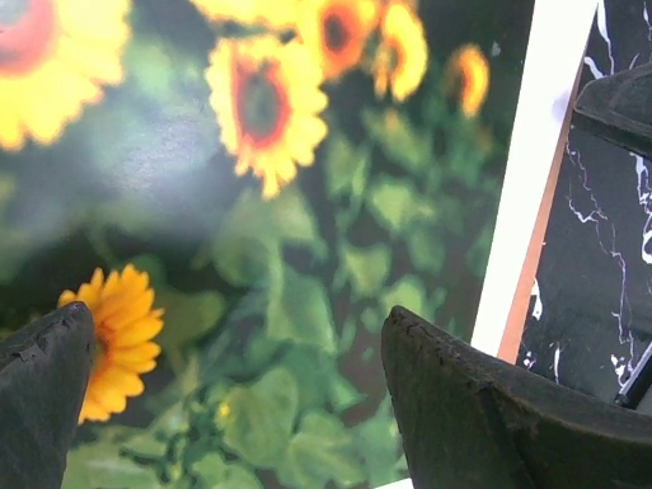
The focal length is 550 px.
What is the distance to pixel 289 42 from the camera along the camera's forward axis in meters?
0.166

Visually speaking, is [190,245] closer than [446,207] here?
Yes

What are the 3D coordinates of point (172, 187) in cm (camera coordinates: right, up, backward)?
(-4.4, 1.6, -15.2)

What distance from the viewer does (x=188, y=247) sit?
6.26 inches

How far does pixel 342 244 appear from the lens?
0.651ft

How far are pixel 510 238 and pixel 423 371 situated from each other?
0.525 ft

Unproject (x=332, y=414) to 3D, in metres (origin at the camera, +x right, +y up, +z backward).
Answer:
(0.002, -0.066, -0.215)

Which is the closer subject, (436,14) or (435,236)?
(436,14)

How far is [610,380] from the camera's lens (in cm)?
37.6

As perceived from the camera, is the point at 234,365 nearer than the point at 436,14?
Yes

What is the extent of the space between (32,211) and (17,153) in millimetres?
15

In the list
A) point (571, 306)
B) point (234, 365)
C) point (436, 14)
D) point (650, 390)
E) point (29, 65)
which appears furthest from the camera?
point (650, 390)

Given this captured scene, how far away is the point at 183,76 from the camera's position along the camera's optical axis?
147mm

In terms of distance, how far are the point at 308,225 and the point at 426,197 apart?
0.188 feet

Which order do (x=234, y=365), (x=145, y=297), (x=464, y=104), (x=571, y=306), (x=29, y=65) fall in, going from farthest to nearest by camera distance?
(x=571, y=306)
(x=464, y=104)
(x=234, y=365)
(x=145, y=297)
(x=29, y=65)

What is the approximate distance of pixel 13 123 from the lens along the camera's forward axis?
12.1cm

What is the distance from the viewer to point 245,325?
179 millimetres

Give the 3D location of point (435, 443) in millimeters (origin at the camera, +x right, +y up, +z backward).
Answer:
(21, -39, -112)

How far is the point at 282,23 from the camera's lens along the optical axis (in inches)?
6.41

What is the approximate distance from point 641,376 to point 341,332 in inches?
11.51

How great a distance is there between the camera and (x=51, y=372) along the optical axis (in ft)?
0.363

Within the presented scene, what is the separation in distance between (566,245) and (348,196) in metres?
0.156
